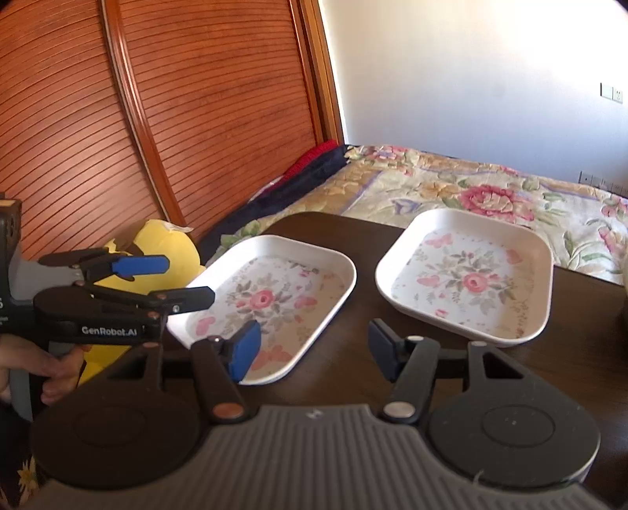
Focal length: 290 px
The image puts the dark table at pixel [345, 235] at a depth of 31.7 cm.
The 3D distance between pixel [296, 142] and pixel [485, 316] comes to 98.3 cm.
The image puts pixel [266, 262] at a depth of 29.8 cm.
The distance between the lens and pixel [190, 79] is 62.2 cm.
Of pixel [485, 316] and pixel [389, 124], the shallower in depth is pixel [485, 316].
